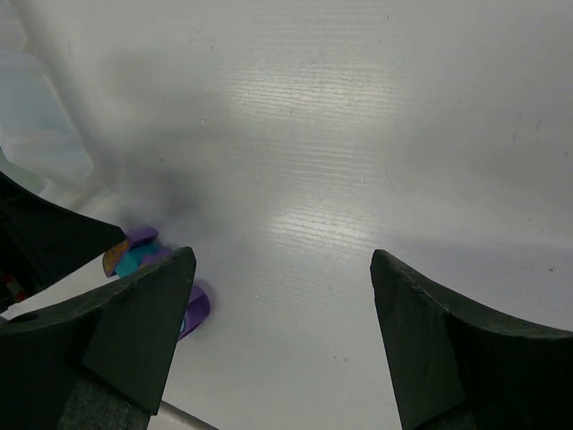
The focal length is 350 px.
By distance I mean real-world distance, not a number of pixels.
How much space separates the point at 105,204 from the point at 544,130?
39.6cm

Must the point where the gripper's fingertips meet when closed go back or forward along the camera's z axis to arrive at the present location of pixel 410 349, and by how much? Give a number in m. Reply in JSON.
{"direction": "back", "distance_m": 0.051}

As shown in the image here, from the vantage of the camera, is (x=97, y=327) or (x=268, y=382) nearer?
(x=97, y=327)

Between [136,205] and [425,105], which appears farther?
[136,205]

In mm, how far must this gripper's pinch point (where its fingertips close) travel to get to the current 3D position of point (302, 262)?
141

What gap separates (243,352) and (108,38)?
327 mm

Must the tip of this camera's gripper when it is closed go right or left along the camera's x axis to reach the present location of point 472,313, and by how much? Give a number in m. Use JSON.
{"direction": "right", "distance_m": 0.046}

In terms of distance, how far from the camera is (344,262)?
10.73 inches

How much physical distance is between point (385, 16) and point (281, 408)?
1.105 ft

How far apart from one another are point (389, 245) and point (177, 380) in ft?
0.94

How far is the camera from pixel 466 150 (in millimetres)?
221

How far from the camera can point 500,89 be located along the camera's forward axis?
8.14 inches

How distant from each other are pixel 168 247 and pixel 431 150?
0.848ft

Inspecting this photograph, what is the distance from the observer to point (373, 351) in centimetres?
27.6

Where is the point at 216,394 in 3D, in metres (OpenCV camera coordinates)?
(-0.081, 0.189, 0.365)

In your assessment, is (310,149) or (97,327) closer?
(97,327)

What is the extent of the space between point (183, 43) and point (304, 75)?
0.12 metres

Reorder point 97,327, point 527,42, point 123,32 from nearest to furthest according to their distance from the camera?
point 97,327
point 527,42
point 123,32

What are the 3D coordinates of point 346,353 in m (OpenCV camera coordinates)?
(0.044, 0.115, 0.287)

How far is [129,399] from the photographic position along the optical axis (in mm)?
94

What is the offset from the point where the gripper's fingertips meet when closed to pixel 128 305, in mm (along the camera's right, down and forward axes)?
(-39, 6, -56)

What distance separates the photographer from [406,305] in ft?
0.33

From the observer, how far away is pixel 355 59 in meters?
0.24

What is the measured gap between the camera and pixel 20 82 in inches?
13.66

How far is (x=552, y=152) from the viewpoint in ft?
0.66

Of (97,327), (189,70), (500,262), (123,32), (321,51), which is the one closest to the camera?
(97,327)

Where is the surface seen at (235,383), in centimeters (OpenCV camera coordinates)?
(-5.8, 17.1, 35.0)
